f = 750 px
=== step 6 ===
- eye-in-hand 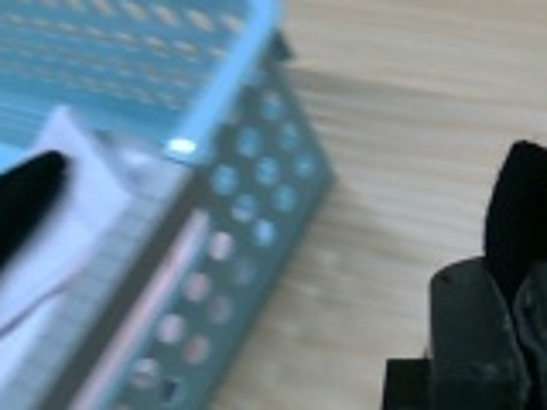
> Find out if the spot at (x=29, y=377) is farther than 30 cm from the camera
No.
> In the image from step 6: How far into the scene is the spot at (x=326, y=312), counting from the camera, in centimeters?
25.8 cm.
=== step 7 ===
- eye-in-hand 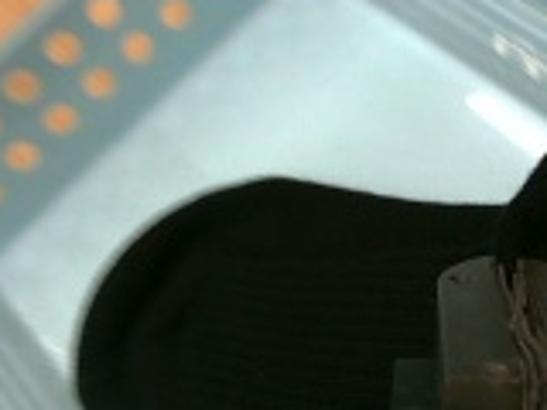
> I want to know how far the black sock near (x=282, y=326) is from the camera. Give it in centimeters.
17.7 cm.
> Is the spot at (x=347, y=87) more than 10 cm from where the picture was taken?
Yes.
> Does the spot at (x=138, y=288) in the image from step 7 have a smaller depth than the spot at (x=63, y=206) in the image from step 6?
Yes.
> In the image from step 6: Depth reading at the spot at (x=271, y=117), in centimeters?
24.7 cm.
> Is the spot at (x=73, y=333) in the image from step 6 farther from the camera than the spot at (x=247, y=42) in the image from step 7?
No.
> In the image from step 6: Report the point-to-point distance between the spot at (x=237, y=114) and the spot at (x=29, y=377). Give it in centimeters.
9.5 cm.
